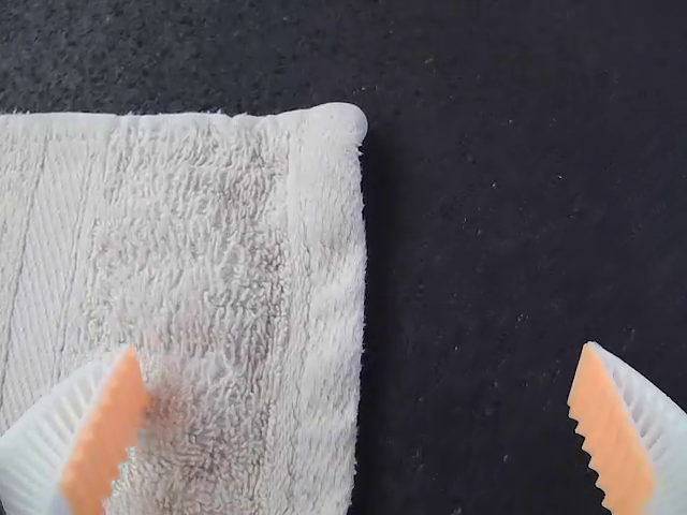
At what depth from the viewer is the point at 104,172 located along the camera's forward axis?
0.427ft

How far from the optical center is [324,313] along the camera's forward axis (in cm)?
12.3

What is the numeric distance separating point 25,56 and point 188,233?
0.283ft

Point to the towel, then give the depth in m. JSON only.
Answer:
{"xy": [215, 278], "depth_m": 0.124}

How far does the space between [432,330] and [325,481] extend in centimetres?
3.9

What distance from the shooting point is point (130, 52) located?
0.14 meters

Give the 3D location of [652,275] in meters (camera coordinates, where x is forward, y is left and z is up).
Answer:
(0.127, -0.073, -0.001)

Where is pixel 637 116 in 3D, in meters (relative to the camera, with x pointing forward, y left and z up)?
(0.136, -0.076, 0.041)

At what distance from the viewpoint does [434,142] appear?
135 mm

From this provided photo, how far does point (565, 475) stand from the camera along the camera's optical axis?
116mm

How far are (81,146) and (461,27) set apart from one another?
10.3 cm

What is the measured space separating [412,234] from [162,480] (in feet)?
0.25

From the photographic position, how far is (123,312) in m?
0.12

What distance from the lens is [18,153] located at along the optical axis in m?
0.13

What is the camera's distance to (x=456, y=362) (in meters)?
0.12
